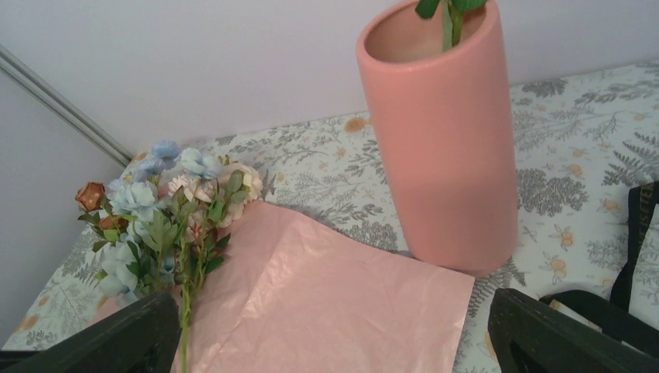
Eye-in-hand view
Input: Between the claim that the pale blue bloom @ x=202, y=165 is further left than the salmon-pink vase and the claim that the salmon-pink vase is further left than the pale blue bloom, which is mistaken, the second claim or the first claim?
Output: The second claim
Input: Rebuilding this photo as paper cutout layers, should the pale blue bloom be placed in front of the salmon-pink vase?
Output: No
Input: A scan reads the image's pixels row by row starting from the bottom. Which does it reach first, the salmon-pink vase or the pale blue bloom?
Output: The pale blue bloom
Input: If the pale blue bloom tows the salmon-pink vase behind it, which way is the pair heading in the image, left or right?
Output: Left
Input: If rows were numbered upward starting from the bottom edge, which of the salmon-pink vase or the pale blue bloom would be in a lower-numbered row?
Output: The pale blue bloom
